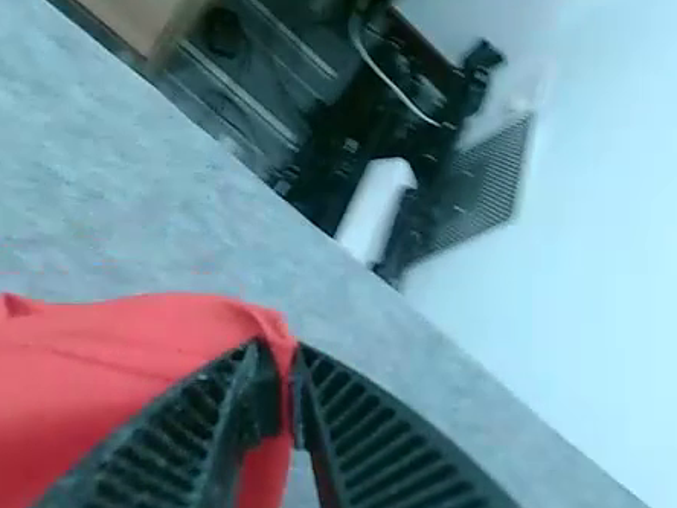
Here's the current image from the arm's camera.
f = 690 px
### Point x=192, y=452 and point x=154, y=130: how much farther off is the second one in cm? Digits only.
25.1

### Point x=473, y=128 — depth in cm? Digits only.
114.3

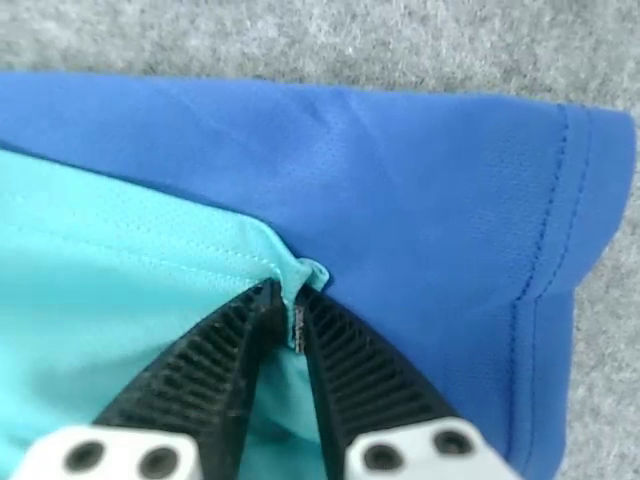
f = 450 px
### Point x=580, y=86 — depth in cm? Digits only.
13.5

